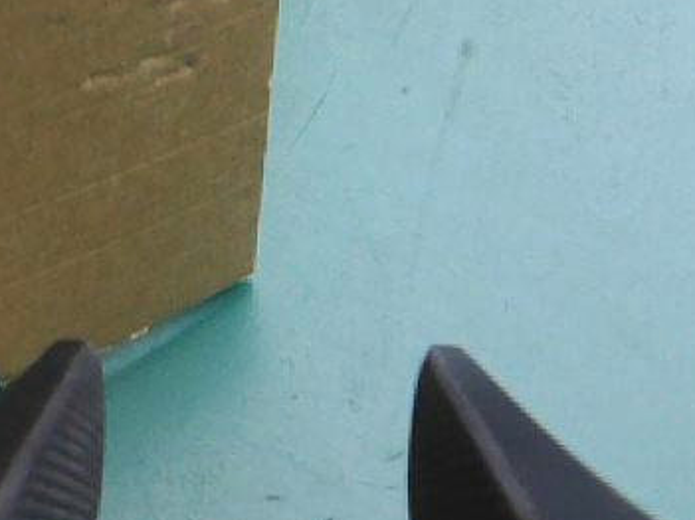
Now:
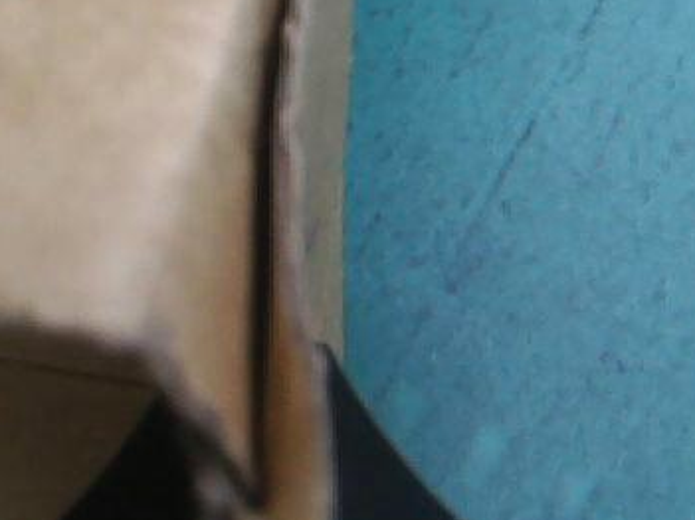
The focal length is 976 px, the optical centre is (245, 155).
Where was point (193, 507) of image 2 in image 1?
on the gripper
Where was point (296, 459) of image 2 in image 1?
on the gripper
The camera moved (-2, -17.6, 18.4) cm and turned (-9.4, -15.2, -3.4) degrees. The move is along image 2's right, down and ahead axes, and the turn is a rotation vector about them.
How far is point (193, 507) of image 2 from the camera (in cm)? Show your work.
Same point in image 1: it moves with the camera, so can't triangulate
Estimated depth: about 8.2 cm
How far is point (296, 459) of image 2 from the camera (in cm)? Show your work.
Same point in image 1: it moves with the camera, so can't triangulate
Estimated depth: about 9.1 cm
